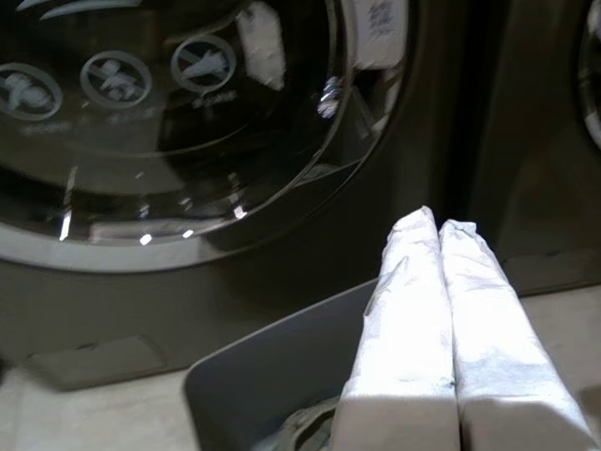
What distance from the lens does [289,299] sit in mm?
818

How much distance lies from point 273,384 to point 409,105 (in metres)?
0.392

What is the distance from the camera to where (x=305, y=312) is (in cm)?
63.8

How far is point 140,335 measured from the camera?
2.598ft

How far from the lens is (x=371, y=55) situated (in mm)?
515

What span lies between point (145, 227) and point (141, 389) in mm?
404

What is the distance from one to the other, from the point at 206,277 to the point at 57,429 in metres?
0.407

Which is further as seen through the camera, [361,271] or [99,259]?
[361,271]

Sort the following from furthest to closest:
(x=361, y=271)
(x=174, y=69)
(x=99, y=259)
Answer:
(x=361, y=271) → (x=99, y=259) → (x=174, y=69)

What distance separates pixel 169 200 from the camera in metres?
0.621

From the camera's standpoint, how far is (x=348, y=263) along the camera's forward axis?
0.785 metres

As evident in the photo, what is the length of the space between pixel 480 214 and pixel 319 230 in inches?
9.14

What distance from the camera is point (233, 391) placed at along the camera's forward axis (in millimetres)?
672

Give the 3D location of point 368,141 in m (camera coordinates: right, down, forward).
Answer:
(0.077, -0.093, 0.602)

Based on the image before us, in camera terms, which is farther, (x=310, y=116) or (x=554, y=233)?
(x=554, y=233)

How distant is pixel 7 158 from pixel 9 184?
0.036 m

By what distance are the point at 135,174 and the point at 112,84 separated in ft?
0.357

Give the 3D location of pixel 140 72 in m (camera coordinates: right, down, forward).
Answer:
(-0.134, -0.130, 0.501)

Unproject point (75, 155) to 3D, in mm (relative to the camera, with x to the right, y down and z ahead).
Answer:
(-211, -66, 562)

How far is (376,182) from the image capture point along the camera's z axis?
0.664 meters

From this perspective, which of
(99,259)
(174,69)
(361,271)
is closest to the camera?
(174,69)

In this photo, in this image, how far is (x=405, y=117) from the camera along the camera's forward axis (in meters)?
0.596
